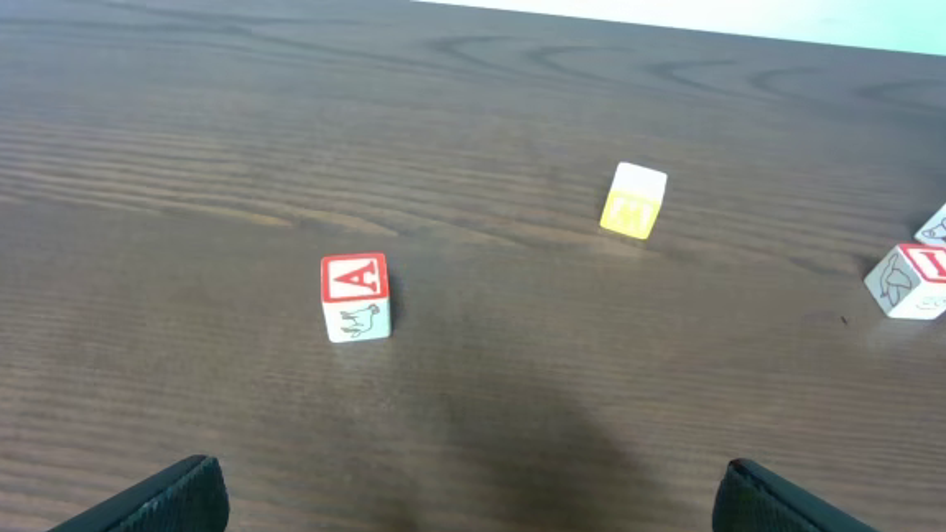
**Give the distance from the end effector fingertips to the white turtle block at 917,280.**
12.1 inches

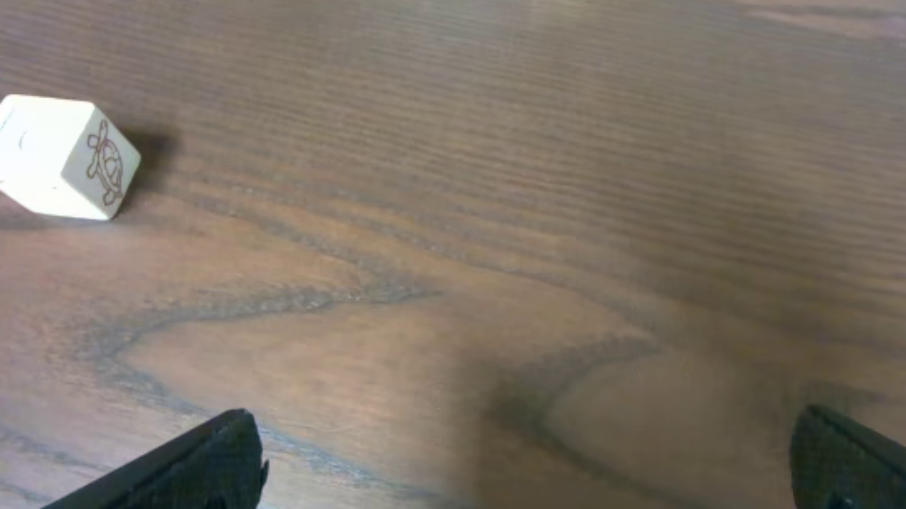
**Give the distance from the end effector fingertips to the white turtle block at 59,157.**
7.1 inches

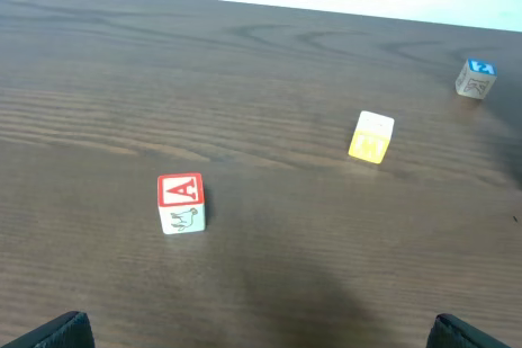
**Give the distance from the end effector fingertips to the block at 180,187.**
6.6 inches

